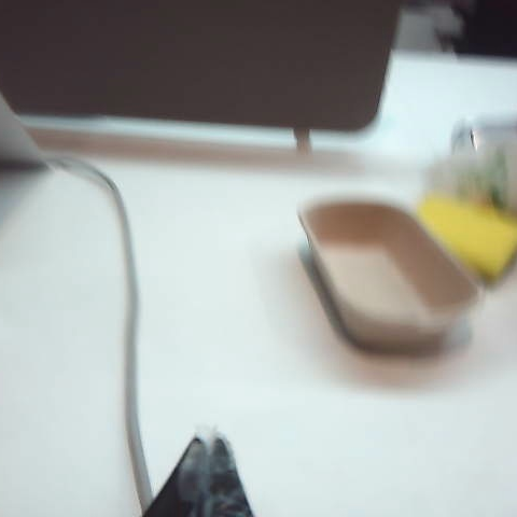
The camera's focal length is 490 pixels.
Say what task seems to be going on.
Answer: Unclear; perhaps moving something to or from a container
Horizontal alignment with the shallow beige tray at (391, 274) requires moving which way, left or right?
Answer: Right
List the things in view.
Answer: Beige tray, pale cable, dark panel, yellow object, clear or silvery item, white surface, gripper tip
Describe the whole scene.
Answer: A blurry view shows a white surface with an empty beige tray with rounded corners on the right and a pale cable running down the left. A large dark panel spans much of the top, and a yellow object sits beside something clear or silvery at the right edge. The dark tip of a gripper pokes in at the bottom.
